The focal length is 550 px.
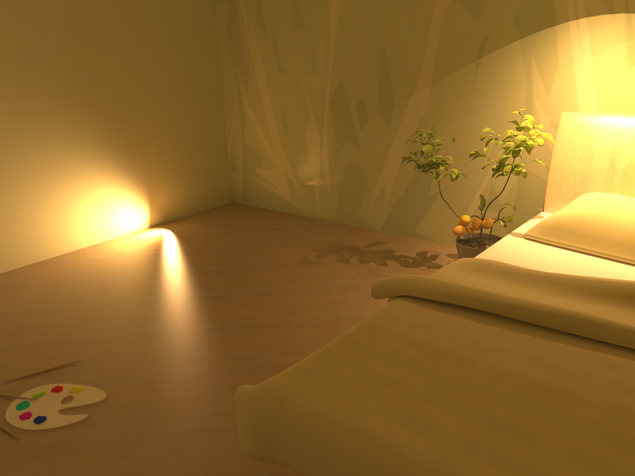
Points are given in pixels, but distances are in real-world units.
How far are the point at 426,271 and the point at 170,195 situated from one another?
228 centimetres

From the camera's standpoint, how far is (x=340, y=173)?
4089 mm

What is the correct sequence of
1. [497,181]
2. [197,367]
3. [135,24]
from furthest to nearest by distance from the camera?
1. [135,24]
2. [497,181]
3. [197,367]

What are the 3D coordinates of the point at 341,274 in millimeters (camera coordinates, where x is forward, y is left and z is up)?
(3275, -142, -220)

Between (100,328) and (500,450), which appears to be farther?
(100,328)

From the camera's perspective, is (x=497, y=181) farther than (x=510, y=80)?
Yes

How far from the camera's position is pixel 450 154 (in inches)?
136

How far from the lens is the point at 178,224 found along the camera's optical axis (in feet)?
14.5

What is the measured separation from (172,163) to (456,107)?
7.56 feet

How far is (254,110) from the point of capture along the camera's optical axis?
4.50 m

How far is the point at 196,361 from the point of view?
2.43m

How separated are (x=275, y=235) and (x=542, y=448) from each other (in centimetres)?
299

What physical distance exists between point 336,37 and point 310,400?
117 inches

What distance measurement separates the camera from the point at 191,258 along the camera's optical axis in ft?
12.1

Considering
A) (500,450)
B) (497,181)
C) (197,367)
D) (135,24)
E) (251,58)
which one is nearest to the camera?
(500,450)

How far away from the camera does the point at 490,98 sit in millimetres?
3193

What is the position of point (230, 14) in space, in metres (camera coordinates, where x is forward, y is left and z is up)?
(4.37, 0.69, 1.78)

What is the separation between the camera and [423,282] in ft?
6.34

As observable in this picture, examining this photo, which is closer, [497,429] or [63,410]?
[497,429]

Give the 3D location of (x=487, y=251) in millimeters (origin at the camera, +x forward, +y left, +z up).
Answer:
(2447, -755, -62)

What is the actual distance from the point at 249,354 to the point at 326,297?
66cm

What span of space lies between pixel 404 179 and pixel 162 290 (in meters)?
1.74

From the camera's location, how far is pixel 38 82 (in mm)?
3568
